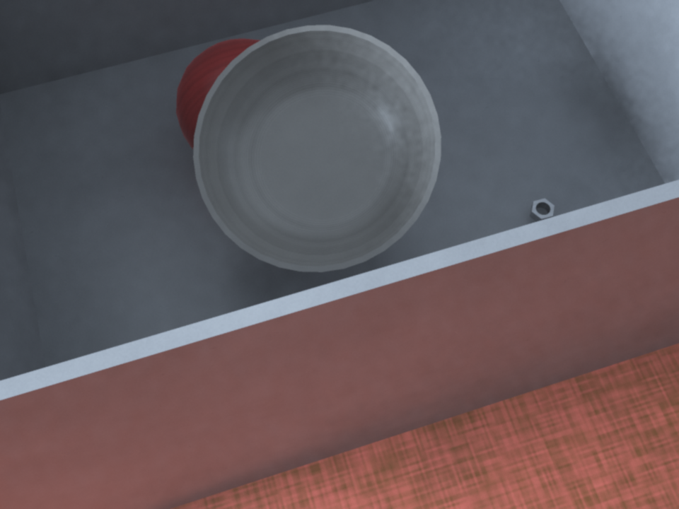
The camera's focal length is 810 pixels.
Operator: What's the distance between the nut at (x=543, y=205) and the bowl at (x=317, y=148)? In cm, please. A rough figure will do.
Robot: 15
Operator: Let me know the depth of the bowl at (x=317, y=148). In cm, please. A rough figure will do.
Robot: 44
Operator: So how far away from us is the nut at (x=543, y=205) in this picture? In cm, please. A rough figure will do.
Robot: 49
Operator: Tell me the distance between the camera and the spot at pixel (x=367, y=413). In cm, please. A rough figure will do.
Robot: 38
Operator: 100 cm — is the spot at pixel (x=518, y=198) closer than that to the camera? (Y/N)
Robot: Y.
Operator: What's the extra depth of the spot at pixel (x=129, y=242) beyond the spot at pixel (x=238, y=429)? In cm, please. A rough figure will do.
Robot: 16
Operator: Straight-line distance, the spot at pixel (x=450, y=124) to the spot at pixel (x=518, y=198)? In cm, please. A rough figure will do.
Robot: 7
Operator: From this vantage point, how far off is the spot at pixel (x=126, y=51)? In cm, please. A rough figure will do.
Robot: 54
